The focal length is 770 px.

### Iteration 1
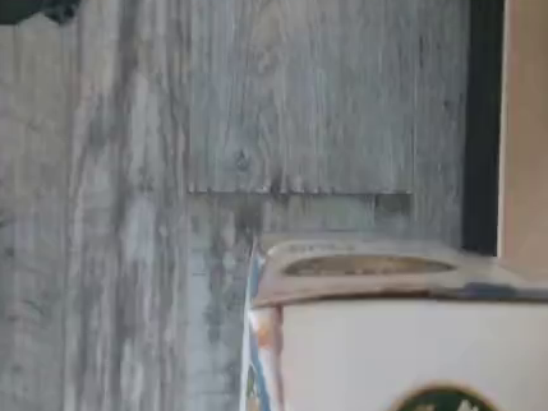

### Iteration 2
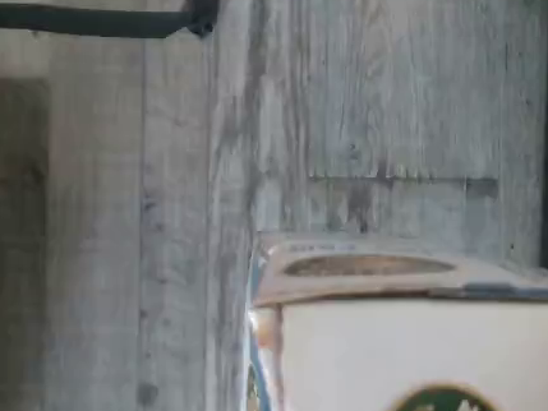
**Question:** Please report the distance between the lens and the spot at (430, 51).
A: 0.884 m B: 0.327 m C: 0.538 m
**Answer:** C

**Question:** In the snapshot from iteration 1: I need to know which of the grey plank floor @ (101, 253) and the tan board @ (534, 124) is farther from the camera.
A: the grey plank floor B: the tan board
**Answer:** A

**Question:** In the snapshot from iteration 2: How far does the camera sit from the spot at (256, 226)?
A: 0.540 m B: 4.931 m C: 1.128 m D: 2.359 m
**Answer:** A

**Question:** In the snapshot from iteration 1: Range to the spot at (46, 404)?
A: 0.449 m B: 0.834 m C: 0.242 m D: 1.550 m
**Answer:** A

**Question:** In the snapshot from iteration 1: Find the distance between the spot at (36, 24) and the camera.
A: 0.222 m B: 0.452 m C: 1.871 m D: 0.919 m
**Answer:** B

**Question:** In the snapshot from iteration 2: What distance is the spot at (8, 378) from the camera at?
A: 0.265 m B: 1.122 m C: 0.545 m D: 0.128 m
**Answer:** C

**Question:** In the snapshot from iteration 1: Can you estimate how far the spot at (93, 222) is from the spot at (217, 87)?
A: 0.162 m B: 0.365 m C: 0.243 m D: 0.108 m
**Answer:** D

